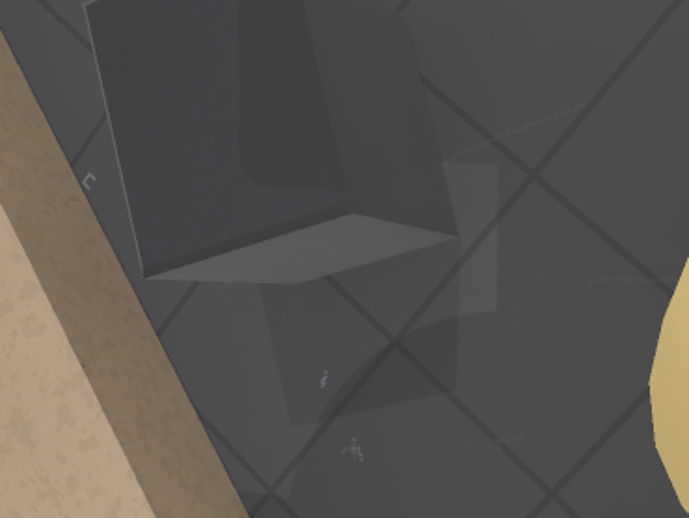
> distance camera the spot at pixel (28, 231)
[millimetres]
147 millimetres.
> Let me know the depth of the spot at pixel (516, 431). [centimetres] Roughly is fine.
13 centimetres.
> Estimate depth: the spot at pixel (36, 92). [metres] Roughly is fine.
0.17 metres.
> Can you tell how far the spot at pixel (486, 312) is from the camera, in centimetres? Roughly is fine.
13 centimetres.
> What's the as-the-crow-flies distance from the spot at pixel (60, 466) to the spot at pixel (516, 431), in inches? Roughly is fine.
3 inches.
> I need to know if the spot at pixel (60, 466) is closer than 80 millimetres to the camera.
No.
